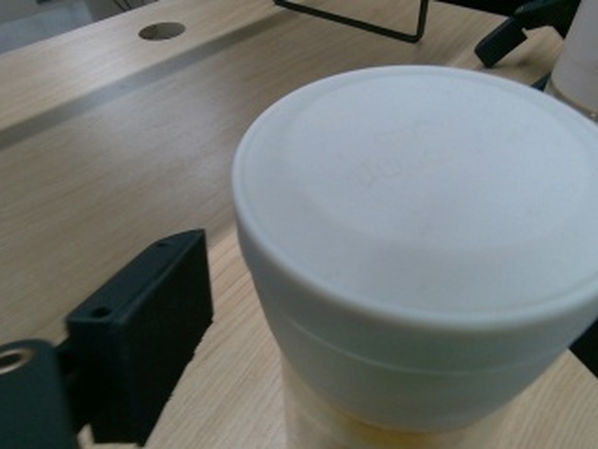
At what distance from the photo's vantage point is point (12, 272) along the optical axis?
23.8 cm

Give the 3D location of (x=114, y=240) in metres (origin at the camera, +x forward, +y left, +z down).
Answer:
(0.249, 0.108, 0.009)

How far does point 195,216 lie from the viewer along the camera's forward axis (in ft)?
0.842

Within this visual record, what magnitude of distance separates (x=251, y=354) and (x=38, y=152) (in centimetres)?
24.0

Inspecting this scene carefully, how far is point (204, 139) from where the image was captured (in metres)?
0.313

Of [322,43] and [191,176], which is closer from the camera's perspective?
[191,176]

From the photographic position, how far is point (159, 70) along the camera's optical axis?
391mm

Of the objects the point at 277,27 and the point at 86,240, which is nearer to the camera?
the point at 86,240

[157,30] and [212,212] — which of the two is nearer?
[212,212]

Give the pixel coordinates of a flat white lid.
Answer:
(441, 225)

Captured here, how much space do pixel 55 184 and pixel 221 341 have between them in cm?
17.9

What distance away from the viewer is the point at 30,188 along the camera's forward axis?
0.289m

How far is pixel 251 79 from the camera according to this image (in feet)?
1.216

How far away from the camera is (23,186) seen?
29.0cm

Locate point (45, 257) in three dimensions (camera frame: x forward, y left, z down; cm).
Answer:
(24.4, 14.4, 1.9)

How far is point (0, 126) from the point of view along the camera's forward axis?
0.340 m

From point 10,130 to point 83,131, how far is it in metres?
0.060

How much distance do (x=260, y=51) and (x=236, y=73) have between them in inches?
1.92
